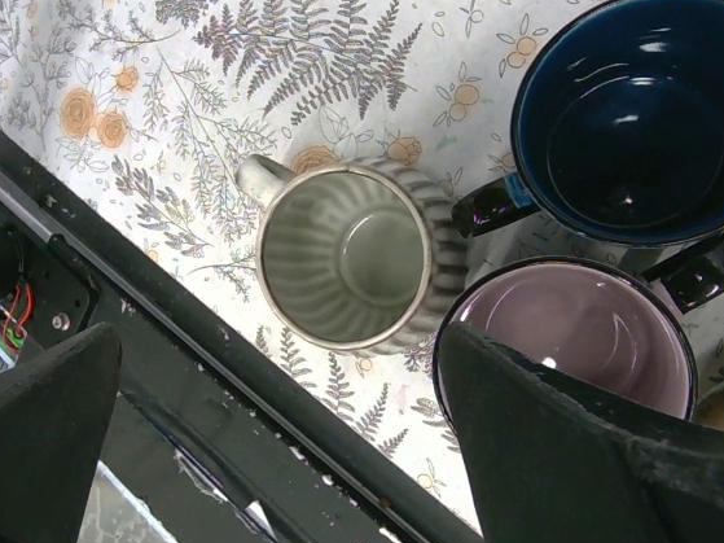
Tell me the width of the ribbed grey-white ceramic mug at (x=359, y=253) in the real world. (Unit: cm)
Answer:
9.7 cm
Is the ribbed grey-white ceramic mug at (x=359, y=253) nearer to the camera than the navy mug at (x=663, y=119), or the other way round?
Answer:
The navy mug
